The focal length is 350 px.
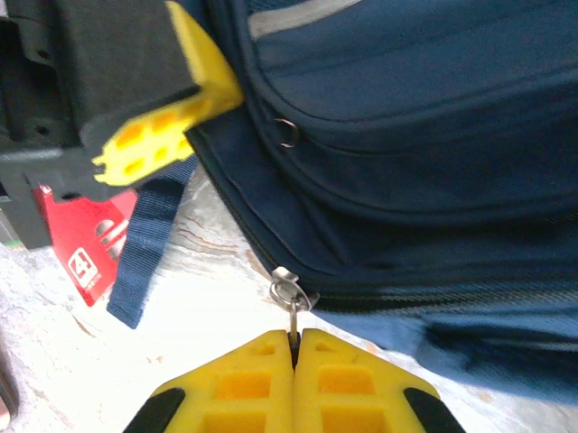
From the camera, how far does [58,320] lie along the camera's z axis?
244mm

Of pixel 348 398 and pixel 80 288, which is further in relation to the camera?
pixel 80 288

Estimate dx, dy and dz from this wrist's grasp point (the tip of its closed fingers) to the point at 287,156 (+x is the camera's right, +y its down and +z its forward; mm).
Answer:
(-2, -59, 44)

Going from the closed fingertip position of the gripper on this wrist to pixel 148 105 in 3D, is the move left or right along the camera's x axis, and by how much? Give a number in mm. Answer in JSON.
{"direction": "left", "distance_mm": 38}

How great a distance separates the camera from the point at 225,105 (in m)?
0.12

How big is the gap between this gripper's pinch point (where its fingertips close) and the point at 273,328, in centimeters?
11.0

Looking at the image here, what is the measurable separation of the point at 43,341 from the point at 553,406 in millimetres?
305

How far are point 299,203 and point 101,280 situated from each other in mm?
168

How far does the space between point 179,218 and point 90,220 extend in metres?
0.07

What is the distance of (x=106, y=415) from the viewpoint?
22.3 cm

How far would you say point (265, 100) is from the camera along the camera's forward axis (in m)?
0.14

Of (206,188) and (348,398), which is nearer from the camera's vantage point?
(348,398)

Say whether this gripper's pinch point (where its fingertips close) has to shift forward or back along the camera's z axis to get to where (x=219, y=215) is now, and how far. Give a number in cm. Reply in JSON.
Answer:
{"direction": "forward", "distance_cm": 12.4}

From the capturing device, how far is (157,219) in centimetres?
21.9

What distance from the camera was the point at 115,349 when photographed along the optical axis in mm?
227

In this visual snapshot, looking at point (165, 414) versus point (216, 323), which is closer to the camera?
point (165, 414)

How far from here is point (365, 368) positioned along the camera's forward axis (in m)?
0.07

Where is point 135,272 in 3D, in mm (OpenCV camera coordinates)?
(-99, 36, 223)

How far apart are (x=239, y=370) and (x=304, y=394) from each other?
0.02 meters

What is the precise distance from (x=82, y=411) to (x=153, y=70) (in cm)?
23.6

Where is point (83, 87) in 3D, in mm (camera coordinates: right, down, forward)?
(-51, -32, 86)

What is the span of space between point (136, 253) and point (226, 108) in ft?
0.45

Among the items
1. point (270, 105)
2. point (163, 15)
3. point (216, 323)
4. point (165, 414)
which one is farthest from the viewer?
point (216, 323)

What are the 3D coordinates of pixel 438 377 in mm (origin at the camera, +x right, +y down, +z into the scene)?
(73, 80, 172)

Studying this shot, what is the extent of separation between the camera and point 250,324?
0.20 m

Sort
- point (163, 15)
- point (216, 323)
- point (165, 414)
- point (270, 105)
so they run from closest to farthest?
point (165, 414), point (163, 15), point (270, 105), point (216, 323)

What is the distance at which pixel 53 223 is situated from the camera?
9.89 inches
